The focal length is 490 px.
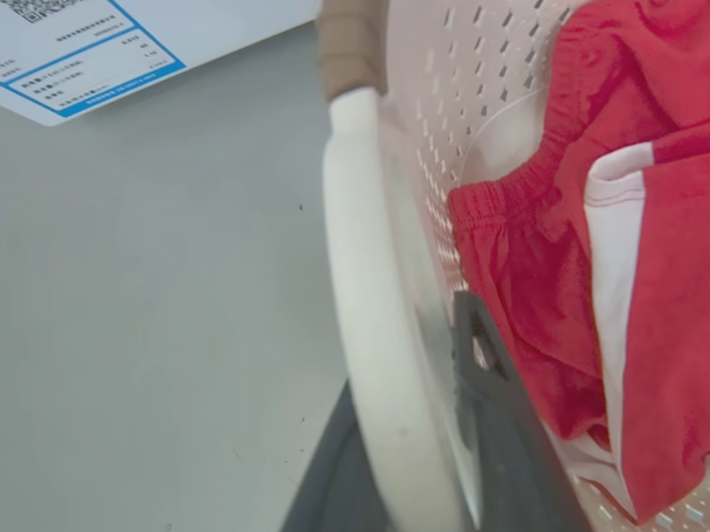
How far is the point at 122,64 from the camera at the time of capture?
0.225 metres

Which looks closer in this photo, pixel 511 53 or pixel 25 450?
pixel 511 53

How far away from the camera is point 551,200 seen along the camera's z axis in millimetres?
164

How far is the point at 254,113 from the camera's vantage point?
0.256 m

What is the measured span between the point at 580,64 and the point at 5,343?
31.0cm

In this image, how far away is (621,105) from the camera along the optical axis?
0.147 metres

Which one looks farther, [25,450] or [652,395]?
[25,450]

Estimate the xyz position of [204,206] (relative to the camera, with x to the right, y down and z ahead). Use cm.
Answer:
(-7.5, -3.1, 26.1)

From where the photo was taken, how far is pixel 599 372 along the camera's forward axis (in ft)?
0.524

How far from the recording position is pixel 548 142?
163mm

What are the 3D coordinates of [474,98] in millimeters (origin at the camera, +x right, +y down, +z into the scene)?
(40, -57, 157)

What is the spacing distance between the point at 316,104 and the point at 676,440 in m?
0.214

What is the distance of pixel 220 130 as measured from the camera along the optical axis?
0.260 m

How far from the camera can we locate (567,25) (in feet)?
0.480

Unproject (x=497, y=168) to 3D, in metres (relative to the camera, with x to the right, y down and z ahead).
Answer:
(0.055, -0.038, 0.182)

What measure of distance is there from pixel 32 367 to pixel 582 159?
28.7 centimetres

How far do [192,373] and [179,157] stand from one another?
11.0 cm

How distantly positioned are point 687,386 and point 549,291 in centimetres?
5.3

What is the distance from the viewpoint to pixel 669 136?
0.439 ft

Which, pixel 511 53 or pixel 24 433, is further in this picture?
pixel 24 433

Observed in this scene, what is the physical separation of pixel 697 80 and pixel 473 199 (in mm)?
81
